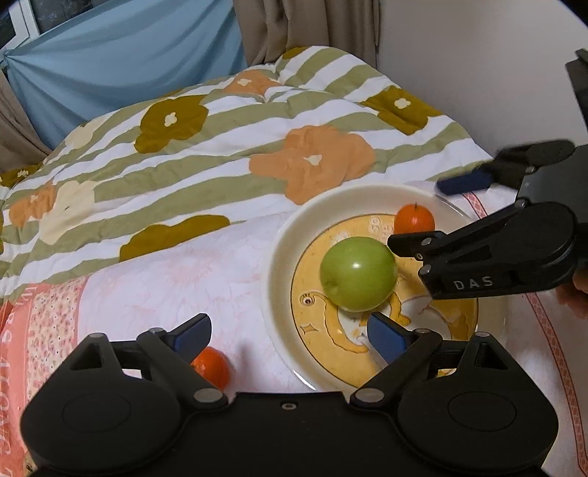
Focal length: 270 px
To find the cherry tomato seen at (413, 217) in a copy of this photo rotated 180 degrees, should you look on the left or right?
left
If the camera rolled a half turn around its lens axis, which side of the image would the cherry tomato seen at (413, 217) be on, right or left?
left
